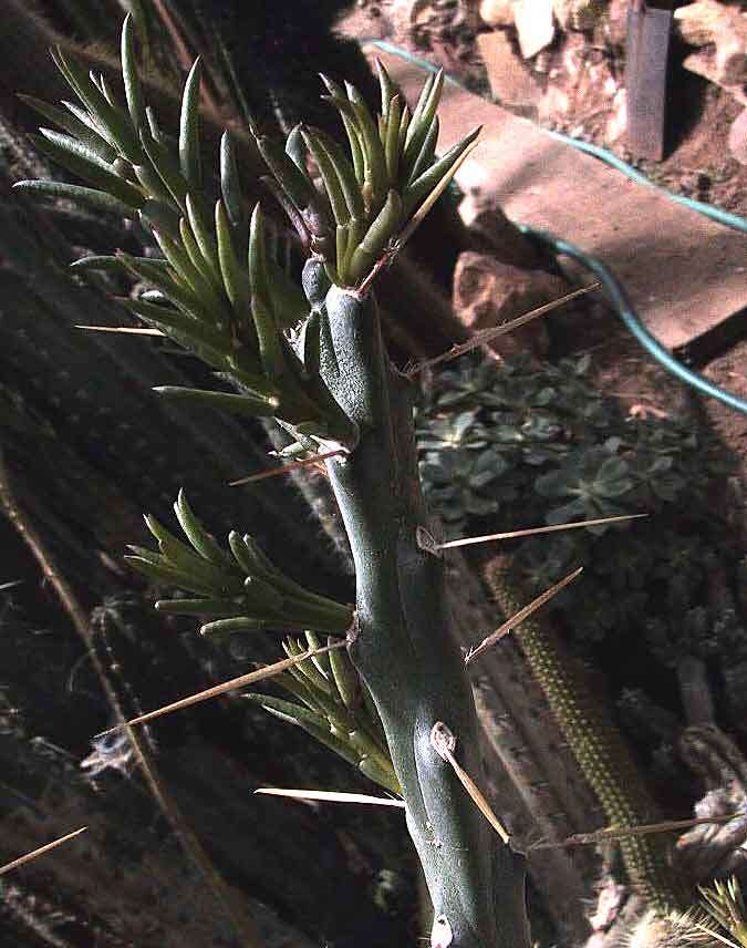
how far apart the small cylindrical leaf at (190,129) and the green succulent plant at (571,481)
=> About 66 cm
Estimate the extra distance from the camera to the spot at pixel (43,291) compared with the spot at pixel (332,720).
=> About 39 cm
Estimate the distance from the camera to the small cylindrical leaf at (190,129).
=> About 37 cm
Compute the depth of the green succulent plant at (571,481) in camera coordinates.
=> About 100 cm
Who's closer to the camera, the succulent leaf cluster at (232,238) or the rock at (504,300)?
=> The succulent leaf cluster
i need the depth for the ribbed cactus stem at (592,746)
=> About 85 cm
